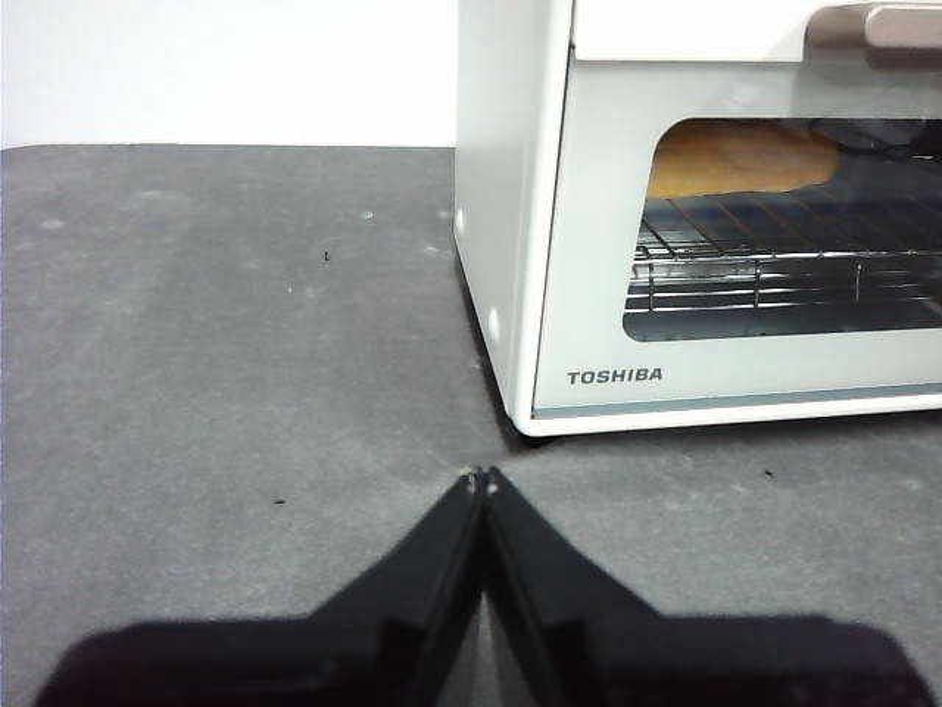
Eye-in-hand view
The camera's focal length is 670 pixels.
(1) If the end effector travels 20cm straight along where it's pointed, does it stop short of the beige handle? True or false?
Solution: false
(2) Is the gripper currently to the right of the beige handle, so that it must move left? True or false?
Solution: false
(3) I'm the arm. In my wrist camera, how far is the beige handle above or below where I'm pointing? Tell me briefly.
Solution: 8.9cm up.
